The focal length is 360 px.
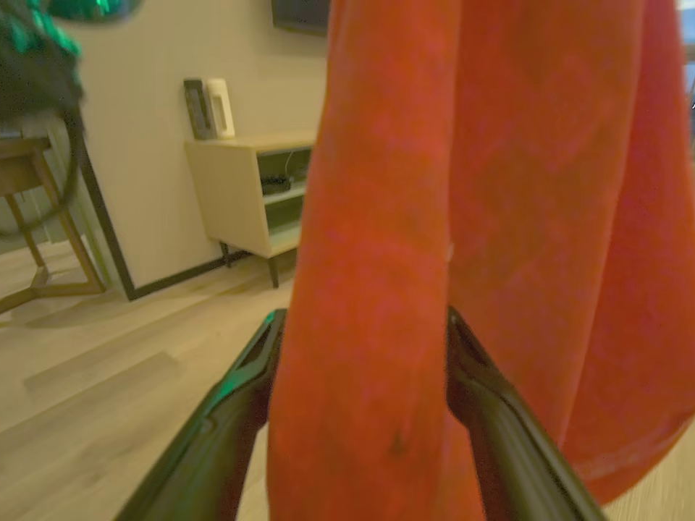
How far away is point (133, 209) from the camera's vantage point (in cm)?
127.2

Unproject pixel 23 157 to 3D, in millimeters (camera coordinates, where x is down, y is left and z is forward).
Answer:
(-349, 1094, 1215)

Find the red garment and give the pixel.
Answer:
(476,181)

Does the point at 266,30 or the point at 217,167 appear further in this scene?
the point at 266,30

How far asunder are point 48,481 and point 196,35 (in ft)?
4.449

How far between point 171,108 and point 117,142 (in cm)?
22.0

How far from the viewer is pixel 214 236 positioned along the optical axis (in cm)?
145.9

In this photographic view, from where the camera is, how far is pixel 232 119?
4.728 feet

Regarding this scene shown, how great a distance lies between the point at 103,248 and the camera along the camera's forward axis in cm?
130.3

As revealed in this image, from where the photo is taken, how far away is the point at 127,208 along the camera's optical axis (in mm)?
1256

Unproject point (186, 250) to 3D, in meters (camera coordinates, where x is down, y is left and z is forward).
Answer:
(-0.041, 0.644, 1.458)

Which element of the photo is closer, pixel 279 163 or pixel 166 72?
pixel 166 72

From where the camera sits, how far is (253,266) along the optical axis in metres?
1.552

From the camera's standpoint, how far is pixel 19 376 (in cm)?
99.7

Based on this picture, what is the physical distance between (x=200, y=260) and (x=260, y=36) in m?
0.945

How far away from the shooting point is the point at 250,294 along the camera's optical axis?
133.4 centimetres

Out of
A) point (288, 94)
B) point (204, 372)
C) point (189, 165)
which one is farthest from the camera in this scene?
point (288, 94)

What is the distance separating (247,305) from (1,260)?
1.589 meters
